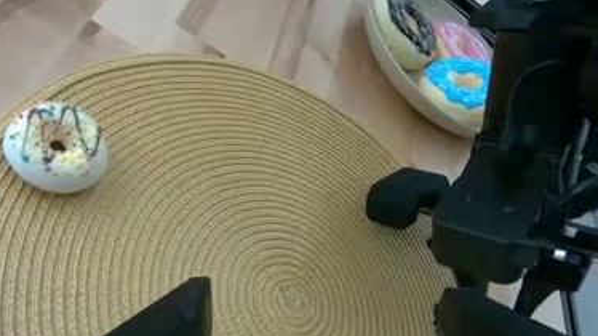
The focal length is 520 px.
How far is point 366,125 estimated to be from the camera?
0.44 metres

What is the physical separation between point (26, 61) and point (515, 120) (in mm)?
272

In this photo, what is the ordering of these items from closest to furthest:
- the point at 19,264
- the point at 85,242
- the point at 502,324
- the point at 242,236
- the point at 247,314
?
the point at 502,324
the point at 19,264
the point at 85,242
the point at 247,314
the point at 242,236

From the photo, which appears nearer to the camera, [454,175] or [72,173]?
[72,173]

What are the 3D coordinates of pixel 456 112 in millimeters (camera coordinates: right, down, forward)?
(138, -48, 465)

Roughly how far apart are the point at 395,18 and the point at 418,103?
0.08 meters

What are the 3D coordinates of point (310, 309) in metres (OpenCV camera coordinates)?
(0.007, 0.084, 0.303)

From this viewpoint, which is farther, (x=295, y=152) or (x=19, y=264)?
(x=295, y=152)

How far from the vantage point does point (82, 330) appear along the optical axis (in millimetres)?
226

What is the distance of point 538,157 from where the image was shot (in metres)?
0.28

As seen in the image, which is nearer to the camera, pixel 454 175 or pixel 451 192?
pixel 451 192

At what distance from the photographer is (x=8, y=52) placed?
0.29 metres

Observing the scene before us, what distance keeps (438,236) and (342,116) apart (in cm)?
17.5

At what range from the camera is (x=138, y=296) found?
0.25 metres

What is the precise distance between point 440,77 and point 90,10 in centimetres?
30.2

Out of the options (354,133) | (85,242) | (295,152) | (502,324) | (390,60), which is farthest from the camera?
(390,60)

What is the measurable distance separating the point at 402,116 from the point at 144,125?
254 millimetres

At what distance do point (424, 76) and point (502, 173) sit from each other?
22.5cm

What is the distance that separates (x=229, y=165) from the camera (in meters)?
0.33

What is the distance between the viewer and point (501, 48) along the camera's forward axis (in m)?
0.29

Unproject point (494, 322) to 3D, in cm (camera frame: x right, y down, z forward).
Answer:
(3.2, 2.5, 8.4)

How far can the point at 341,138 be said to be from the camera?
1.344ft

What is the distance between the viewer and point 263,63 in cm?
40.9
